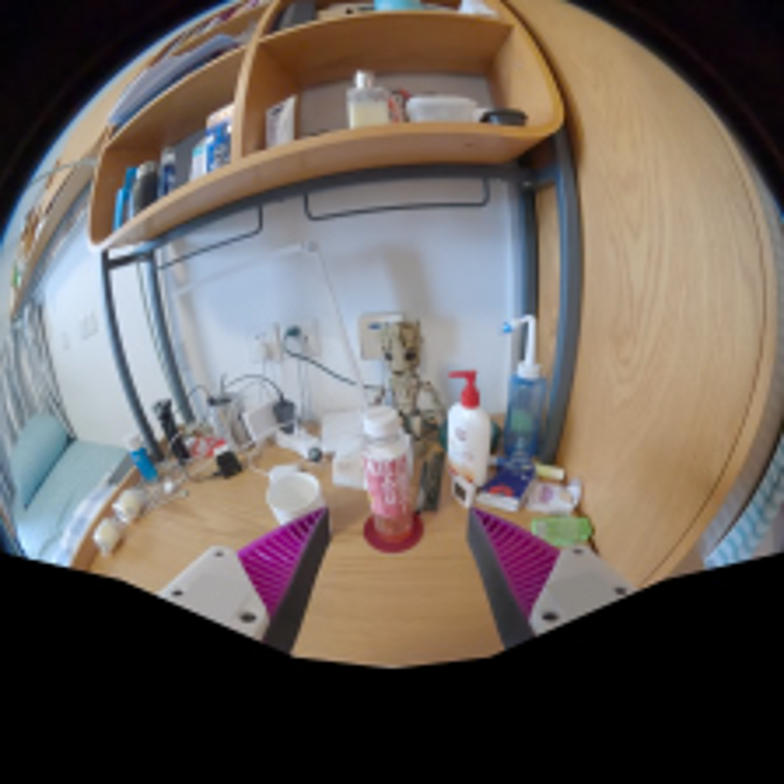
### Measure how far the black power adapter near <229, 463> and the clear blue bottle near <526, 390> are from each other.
The actual distance between the black power adapter near <229, 463> and the clear blue bottle near <526, 390> is close to 55.6 cm.

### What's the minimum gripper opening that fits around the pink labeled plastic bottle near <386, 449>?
The true width of the pink labeled plastic bottle near <386, 449> is 4.7 cm.

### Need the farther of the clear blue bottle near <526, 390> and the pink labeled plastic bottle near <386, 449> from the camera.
Between the pink labeled plastic bottle near <386, 449> and the clear blue bottle near <526, 390>, the one that lies farther from the camera is the clear blue bottle.

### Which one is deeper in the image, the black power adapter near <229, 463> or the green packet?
Of the green packet and the black power adapter near <229, 463>, the one farther from the camera is the black power adapter.

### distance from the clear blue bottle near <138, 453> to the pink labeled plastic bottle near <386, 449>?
The estimated distance from the pink labeled plastic bottle near <386, 449> to the clear blue bottle near <138, 453> is 54.1 cm.

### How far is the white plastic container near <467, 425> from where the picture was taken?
Looking through the camera, the white plastic container near <467, 425> is about 42.4 cm away.

